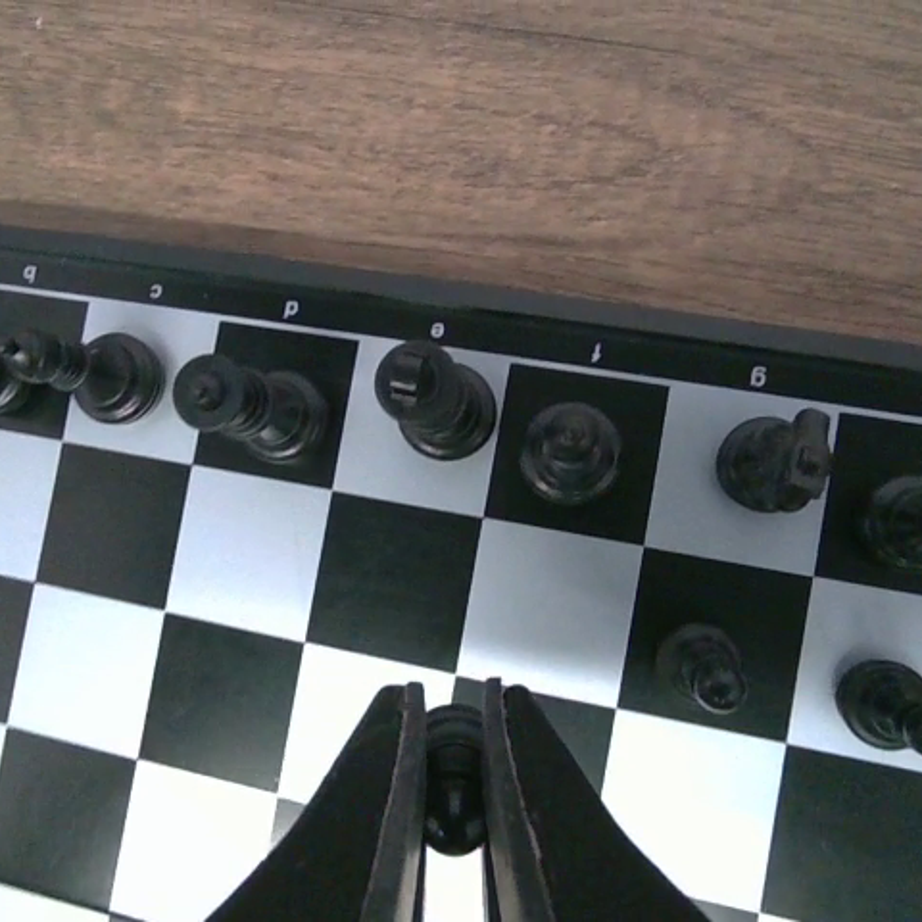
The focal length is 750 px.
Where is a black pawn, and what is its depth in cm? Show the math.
Pixel: (886, 702)
Endpoints: (894, 749), (909, 669)
Apparent span = √((909 − 894)² + (749 − 669)²) = 81 px
Physical span ≈ 1.4 cm
Depth = focal length × physical span / apparent span = 750 × 1.4 / 81 = 13.0 cm
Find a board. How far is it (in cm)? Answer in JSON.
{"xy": [112, 638], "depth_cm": 16.0}
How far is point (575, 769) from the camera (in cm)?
7.0
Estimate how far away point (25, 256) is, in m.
0.170
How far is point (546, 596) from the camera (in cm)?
14.7
